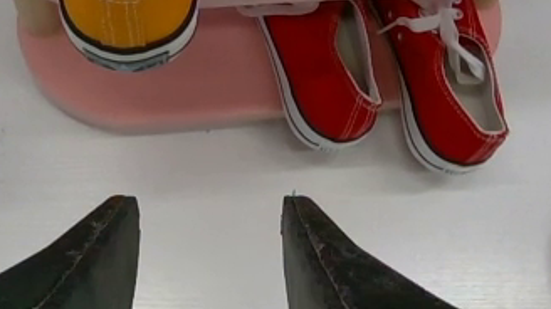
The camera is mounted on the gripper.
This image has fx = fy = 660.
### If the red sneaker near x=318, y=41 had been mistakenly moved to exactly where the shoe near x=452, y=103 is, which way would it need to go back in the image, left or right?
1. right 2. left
2. left

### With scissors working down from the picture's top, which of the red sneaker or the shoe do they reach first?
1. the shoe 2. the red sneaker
2. the red sneaker

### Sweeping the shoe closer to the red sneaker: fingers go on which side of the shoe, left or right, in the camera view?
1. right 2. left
1. right

